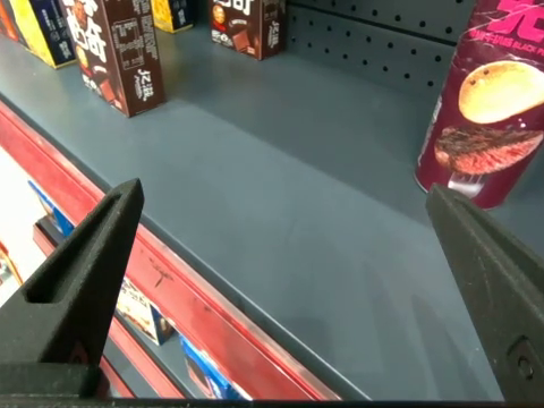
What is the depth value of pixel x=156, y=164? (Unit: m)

0.311 m

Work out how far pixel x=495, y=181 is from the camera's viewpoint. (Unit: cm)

27.7 cm

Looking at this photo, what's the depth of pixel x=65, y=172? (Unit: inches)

12.2 in

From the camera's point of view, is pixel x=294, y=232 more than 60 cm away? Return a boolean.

false

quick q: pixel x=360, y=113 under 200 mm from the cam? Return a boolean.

false

